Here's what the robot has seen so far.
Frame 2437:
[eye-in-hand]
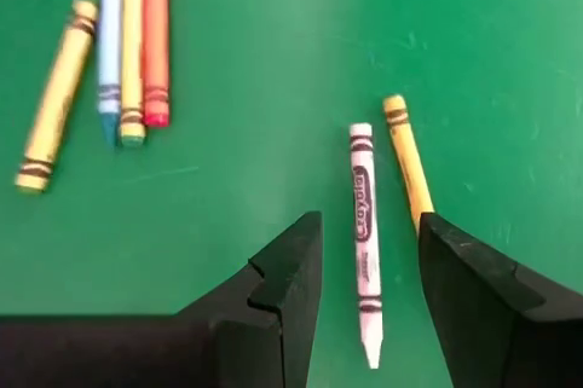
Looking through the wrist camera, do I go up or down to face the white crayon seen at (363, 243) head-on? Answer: down
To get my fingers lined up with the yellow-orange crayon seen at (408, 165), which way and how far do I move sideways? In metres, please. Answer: right: 0.016
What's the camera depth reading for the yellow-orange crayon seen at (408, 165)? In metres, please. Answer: 0.155
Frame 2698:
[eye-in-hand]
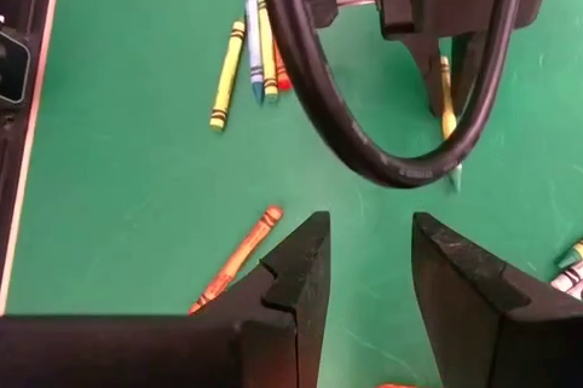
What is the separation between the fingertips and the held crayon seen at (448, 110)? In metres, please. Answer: 0.166
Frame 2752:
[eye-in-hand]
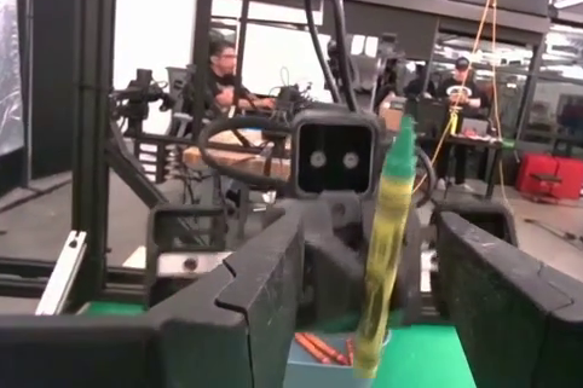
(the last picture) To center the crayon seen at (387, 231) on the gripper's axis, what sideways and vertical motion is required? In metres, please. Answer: right: 0.002, up: 0.004
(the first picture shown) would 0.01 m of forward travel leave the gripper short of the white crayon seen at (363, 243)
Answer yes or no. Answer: Yes.
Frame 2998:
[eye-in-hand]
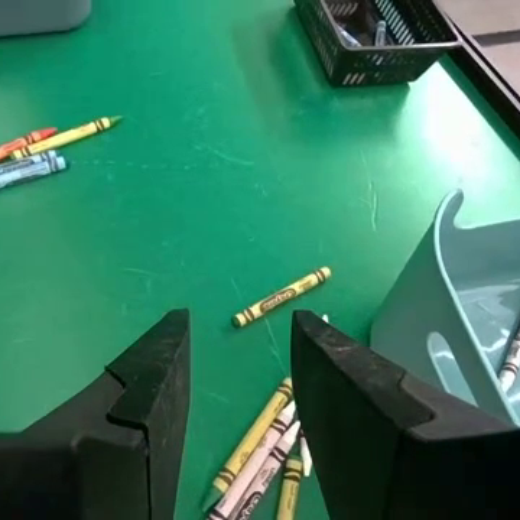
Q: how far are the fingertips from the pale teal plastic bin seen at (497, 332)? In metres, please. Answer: 0.290
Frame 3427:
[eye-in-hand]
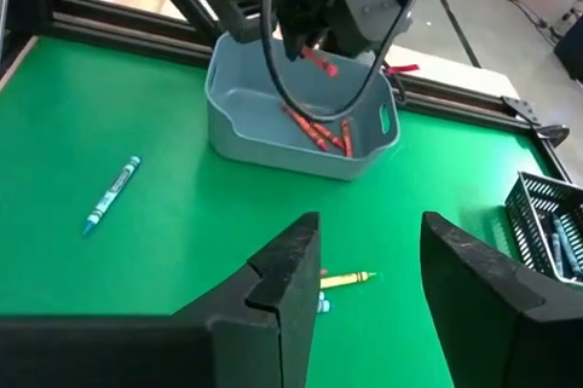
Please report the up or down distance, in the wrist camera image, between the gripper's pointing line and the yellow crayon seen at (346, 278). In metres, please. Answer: down: 0.173
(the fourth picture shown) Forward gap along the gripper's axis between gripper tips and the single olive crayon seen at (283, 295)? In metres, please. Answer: 0.193
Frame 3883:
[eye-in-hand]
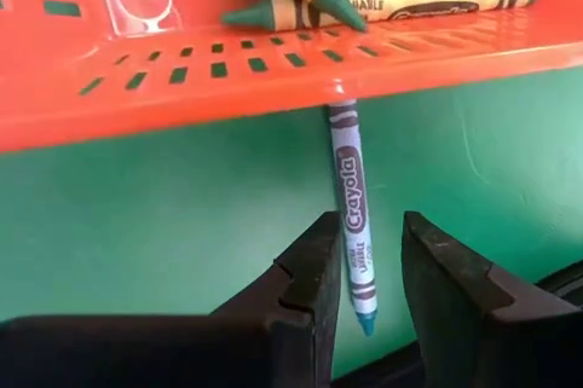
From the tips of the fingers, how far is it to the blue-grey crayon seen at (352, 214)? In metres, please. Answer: 0.022
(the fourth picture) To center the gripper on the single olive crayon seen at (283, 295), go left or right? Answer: right
